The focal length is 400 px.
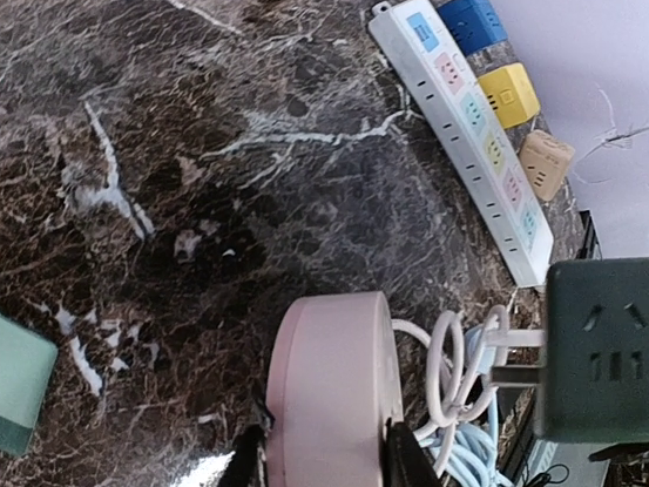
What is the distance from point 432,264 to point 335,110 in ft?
0.440

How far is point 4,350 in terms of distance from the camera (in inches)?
4.09

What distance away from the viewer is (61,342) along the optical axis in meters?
0.138

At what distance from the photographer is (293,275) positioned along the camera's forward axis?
0.217 m

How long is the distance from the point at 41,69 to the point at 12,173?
5.2 centimetres

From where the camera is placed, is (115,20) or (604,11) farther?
(604,11)

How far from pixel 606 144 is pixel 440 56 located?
50.0 cm

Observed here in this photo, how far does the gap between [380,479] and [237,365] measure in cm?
12.0

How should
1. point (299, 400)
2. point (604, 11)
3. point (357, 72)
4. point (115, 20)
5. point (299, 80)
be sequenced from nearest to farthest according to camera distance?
point (299, 400) → point (115, 20) → point (299, 80) → point (357, 72) → point (604, 11)

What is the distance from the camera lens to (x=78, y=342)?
142 millimetres

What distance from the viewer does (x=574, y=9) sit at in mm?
497

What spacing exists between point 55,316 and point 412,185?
249 millimetres

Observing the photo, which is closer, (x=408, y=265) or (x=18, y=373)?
(x=18, y=373)

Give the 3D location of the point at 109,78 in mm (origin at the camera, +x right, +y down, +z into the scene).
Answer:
(-104, -79, 164)

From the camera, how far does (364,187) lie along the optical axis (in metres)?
0.263

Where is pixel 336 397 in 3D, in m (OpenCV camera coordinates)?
(0.003, 0.037, 0.092)

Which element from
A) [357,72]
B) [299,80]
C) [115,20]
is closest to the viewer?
[115,20]

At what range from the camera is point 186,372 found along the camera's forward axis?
17.1cm

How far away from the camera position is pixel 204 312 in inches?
7.15

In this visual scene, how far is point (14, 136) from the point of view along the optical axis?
0.438ft

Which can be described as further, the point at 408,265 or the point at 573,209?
the point at 573,209

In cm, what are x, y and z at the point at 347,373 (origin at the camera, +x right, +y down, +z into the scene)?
(0.6, 3.2, 9.6)

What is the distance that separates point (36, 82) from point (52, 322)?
0.107 meters
